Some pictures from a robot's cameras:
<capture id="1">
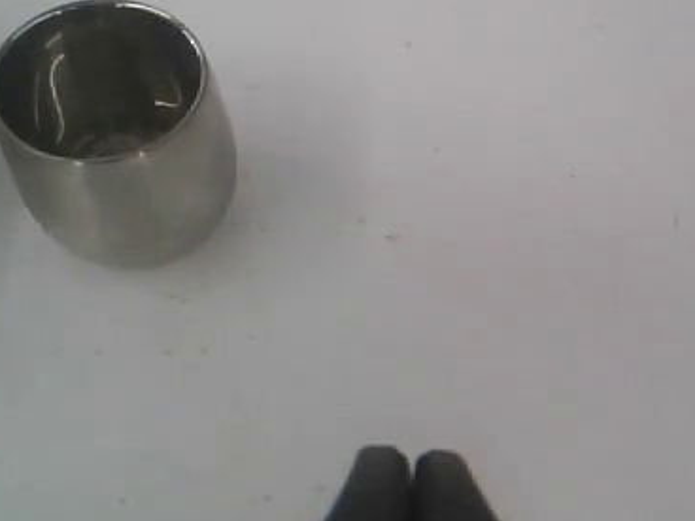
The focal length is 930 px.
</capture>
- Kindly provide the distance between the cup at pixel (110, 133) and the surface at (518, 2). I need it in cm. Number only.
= 21.5
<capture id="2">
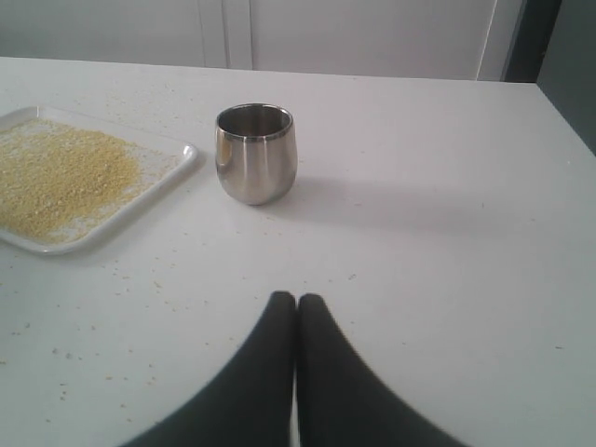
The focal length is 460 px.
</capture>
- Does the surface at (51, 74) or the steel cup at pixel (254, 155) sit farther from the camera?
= surface at (51, 74)
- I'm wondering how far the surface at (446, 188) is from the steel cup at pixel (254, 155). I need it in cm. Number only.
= 20.9
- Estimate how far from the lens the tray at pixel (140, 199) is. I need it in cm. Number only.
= 45.9
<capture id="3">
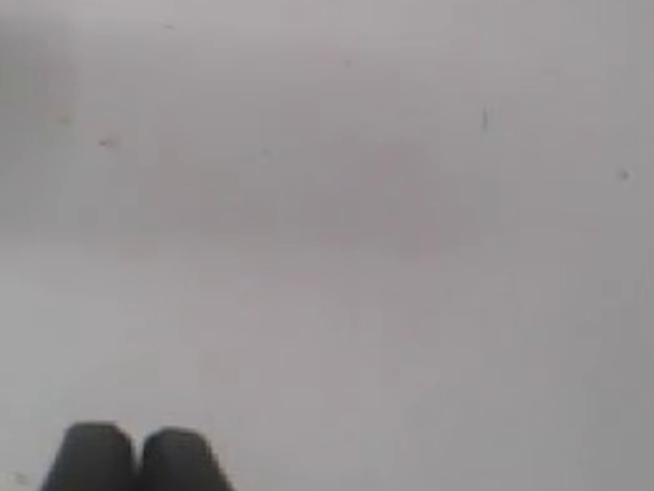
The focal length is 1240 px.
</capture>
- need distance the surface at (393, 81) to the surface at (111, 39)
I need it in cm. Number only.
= 9.6
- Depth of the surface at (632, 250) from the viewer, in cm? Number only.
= 40.2
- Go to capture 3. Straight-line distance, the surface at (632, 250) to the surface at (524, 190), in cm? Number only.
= 3.7
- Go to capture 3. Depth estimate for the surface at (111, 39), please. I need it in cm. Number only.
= 41.4
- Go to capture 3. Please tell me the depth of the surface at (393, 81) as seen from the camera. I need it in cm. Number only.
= 42.2
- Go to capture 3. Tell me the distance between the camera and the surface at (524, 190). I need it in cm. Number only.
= 40.7
